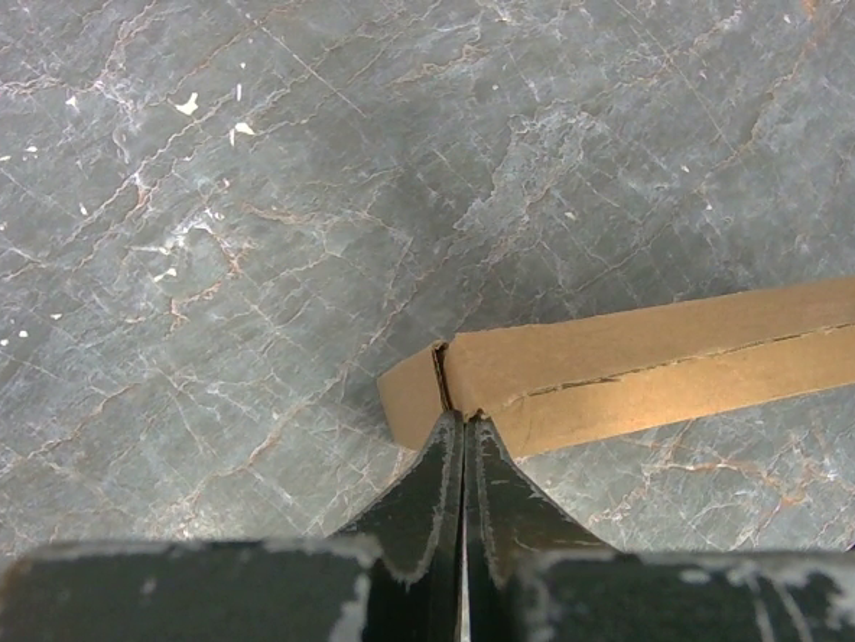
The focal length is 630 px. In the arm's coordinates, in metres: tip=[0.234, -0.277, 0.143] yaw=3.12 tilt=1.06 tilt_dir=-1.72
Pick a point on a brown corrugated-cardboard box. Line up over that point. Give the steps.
Brown corrugated-cardboard box: pixel (576, 382)
Going straight down, the gripper lands at: (402, 438)
Offset right in the image ≈ 0.025 m
Offset up in the image ≈ 0.011 m
Image right, in the arm's axes = (cos(yaw), sin(yaw)) = (cos(3.12), sin(3.12)) = (-1.000, 0.022)
Image up, in the arm's axes = (-sin(yaw), cos(yaw)) = (-0.022, -1.000)
Move = offset right * image right + offset up * image up = 0.025 * (-1.000, 0.022) + 0.011 * (-0.022, -1.000) = (-0.025, -0.010) m
New position = tip + move = (0.234, -0.277) + (-0.025, -0.010) = (0.209, -0.287) m
Distance to move = sqrt((-0.025)^2 + (-0.010)^2) = 0.027 m
Already lined up (within 0.02 m)? 0.027 >= 0.02, so no
